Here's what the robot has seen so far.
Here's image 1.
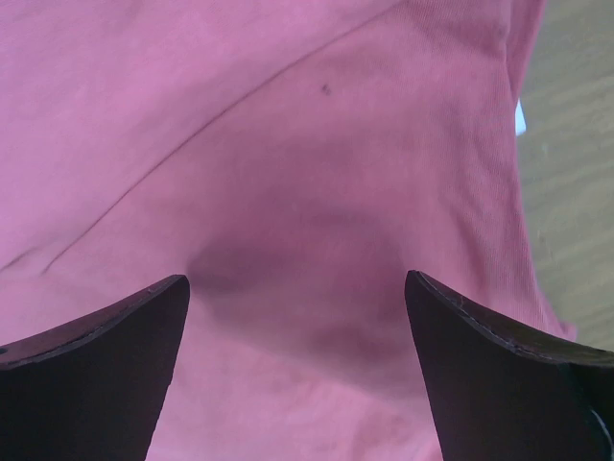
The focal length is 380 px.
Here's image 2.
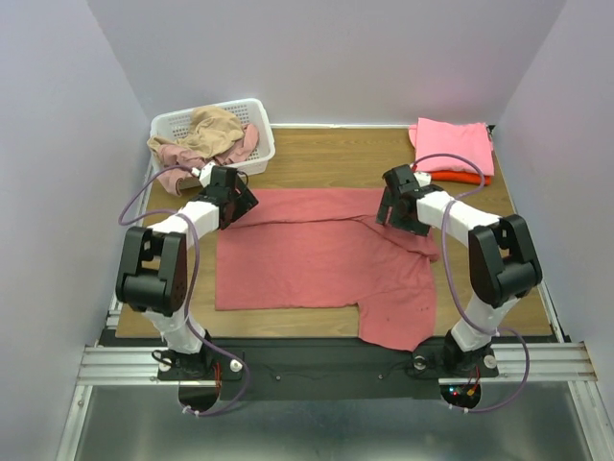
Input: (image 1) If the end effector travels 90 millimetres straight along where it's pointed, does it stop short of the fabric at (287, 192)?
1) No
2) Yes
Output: 1
